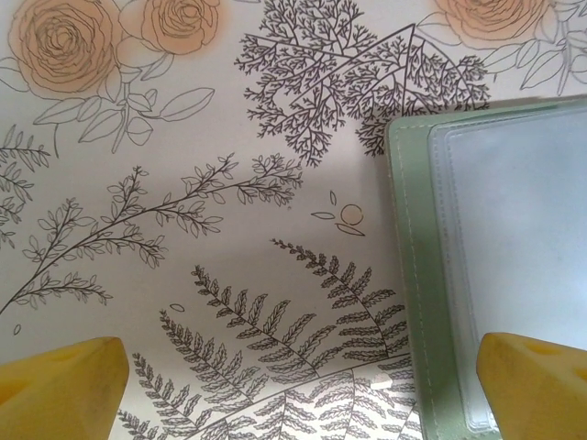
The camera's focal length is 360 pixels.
In camera coordinates, the spot at 551,337 has a depth of 117 mm.
Measured from the camera, the spot at 375,260 is 122 mm away.
The card holder at 495,266 sits 116 mm from the camera.
By my estimate, the spot at 143,305 is 124 mm from the camera.
Looking through the camera, the spot at 170,219 is about 123 mm away.
The segment joining the spot at 472,272 and the card holder at 495,266 has a length of 8 mm.
From the lens, the spot at 553,168 is about 116 mm away.
